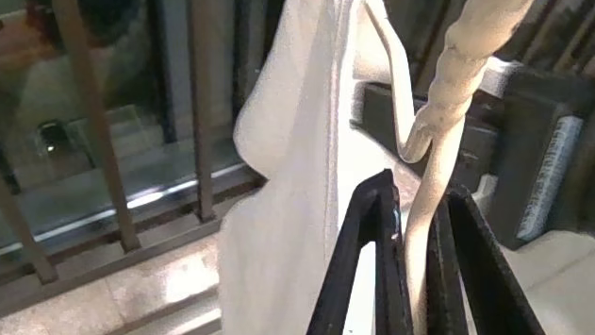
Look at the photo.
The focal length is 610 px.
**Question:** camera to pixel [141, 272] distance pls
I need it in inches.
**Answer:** 41.0

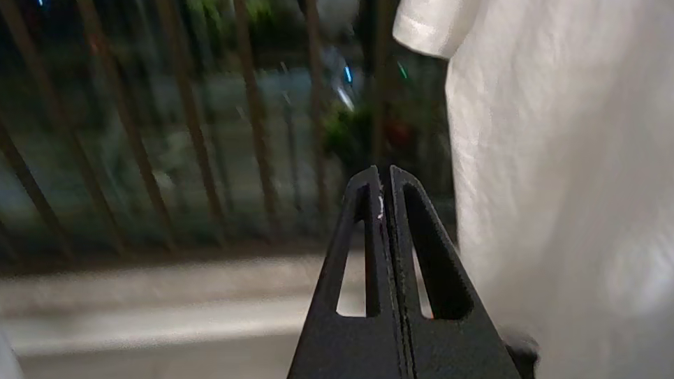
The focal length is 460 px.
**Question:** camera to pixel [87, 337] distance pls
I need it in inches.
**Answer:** 50.7

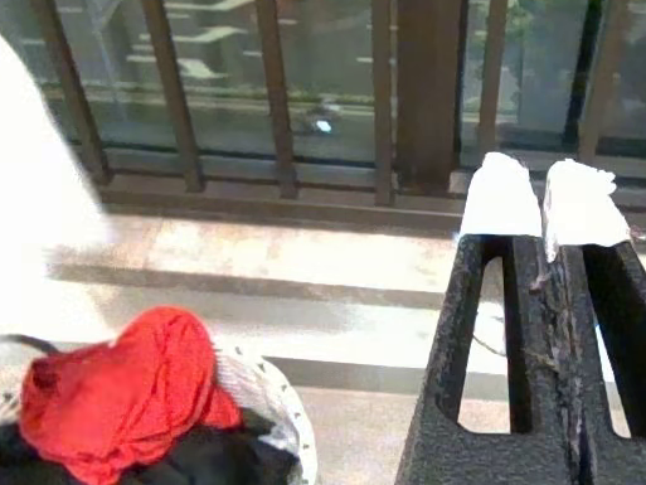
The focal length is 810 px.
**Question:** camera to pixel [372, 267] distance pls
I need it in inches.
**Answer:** 43.5

